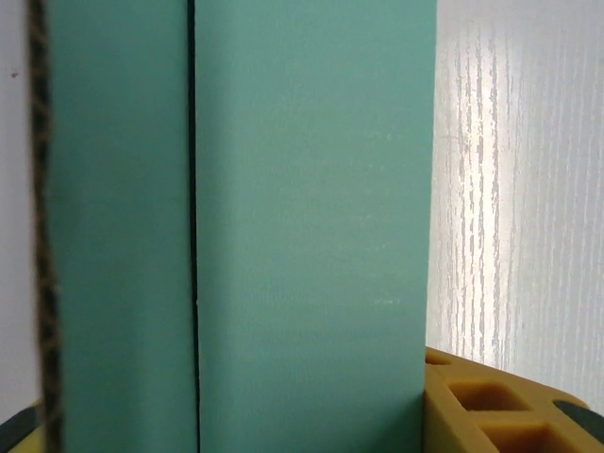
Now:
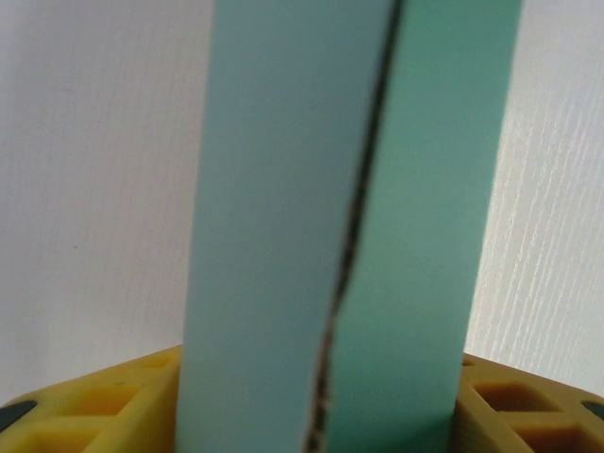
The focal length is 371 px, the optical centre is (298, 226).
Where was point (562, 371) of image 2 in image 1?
[590, 341]
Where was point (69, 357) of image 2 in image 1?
hidden
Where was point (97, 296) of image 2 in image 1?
hidden
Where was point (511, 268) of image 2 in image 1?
[504, 242]
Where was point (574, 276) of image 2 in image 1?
[577, 238]
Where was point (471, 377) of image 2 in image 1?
on the gripper
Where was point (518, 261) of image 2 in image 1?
[511, 234]
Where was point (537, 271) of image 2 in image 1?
[534, 240]
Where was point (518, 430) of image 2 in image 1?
on the gripper
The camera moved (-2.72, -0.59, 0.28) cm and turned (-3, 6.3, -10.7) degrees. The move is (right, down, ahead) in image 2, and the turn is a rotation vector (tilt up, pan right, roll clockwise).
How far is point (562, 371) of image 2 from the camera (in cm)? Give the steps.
Same point in image 1: (590, 341)
Lens distortion: small
Corrected for the turn = (590, 341) rotated by (3, -6.3, 10.7) degrees = (503, 357)
Parallax in x = 503 - 562 = -59 px
Pixels from centre = 503 - 298 = 205 px
Depth = (focal length * move right - pixels from centre * move ahead) / parallax = (371 * (-2.72) - 205 * 0.28) / (-59) = (-1009.12 - 57.4) / (-59) = -1066.52 / (-59) = 18.1 cm
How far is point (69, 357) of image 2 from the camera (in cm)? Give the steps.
Same point in image 1: hidden, so can't triangulate
Depth ~ 15.3 cm
